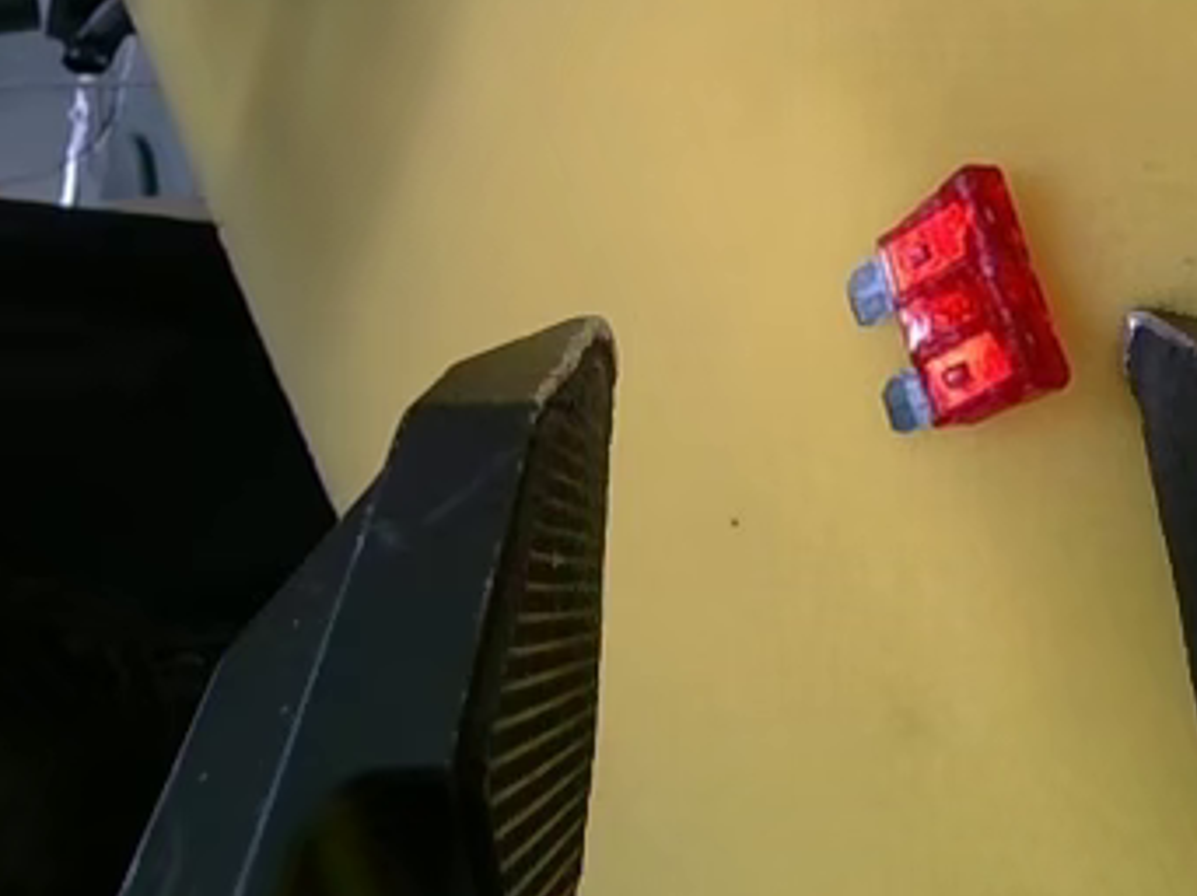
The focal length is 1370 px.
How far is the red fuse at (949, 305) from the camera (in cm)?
11.4
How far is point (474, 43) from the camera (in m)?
0.192
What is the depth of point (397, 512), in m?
0.070
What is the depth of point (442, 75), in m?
0.198
